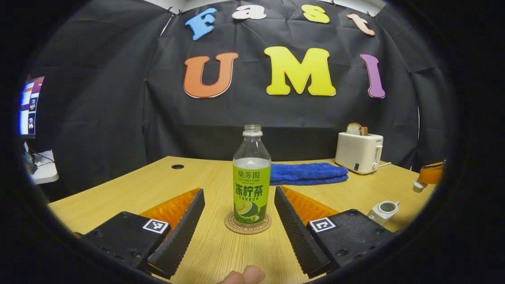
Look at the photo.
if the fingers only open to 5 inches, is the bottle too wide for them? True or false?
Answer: False
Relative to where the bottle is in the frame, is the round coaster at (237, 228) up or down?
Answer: Down
